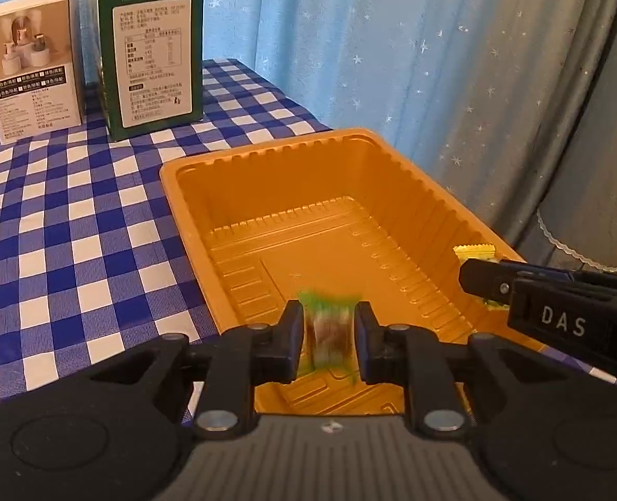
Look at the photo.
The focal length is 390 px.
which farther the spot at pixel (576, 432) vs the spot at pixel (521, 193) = The spot at pixel (521, 193).
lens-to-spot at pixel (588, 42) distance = 0.77m.
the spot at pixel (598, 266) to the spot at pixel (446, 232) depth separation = 0.66m.
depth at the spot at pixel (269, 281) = 0.31m.
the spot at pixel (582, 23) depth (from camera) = 0.74m.
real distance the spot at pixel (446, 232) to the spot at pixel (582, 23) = 1.00m.
